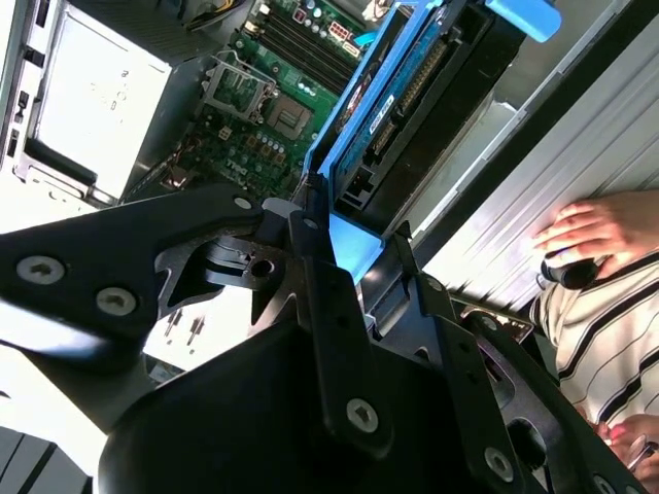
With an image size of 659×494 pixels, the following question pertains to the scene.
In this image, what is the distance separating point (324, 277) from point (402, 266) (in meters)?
0.048

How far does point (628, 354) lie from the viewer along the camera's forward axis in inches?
25.13

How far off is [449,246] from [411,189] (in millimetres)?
433

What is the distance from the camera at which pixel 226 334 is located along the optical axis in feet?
2.132

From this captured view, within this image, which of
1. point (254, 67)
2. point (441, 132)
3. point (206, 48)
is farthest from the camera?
point (254, 67)

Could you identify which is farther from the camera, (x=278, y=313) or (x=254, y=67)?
(x=254, y=67)

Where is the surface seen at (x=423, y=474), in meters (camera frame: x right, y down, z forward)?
(0.016, 0.038, 0.067)

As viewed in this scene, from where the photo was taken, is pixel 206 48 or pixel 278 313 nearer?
pixel 278 313

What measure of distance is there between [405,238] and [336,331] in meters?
0.082

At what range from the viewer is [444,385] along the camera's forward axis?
0.271 feet

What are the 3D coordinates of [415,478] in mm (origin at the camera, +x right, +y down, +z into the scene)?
(14, 38, 65)

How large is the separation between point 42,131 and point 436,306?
352 millimetres

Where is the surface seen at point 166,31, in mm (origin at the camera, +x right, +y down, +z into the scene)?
(-143, -189, 358)

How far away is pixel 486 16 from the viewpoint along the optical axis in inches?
4.60

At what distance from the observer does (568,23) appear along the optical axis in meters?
0.322

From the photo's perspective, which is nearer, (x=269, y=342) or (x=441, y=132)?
(x=269, y=342)

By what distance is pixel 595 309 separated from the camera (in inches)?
26.57

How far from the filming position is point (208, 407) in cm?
6.1

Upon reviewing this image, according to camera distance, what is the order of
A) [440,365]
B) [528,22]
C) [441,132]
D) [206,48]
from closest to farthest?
[440,365], [528,22], [441,132], [206,48]

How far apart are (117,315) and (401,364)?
56 mm

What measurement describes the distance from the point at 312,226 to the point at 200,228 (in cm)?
3.4

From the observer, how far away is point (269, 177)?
0.490 metres

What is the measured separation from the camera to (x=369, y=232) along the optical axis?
0.148 metres
